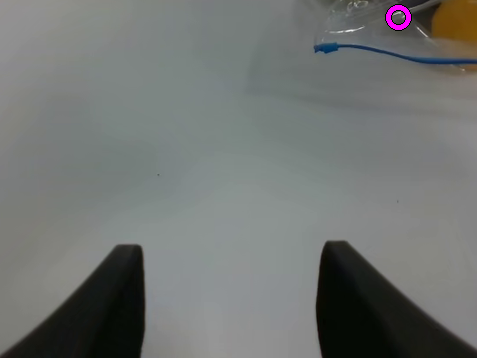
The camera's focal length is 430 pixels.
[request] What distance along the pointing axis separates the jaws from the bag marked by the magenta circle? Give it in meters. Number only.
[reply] 0.307
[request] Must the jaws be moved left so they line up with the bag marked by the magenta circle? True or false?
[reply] False.
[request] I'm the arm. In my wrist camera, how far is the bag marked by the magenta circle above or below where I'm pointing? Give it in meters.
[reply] 0.033 up
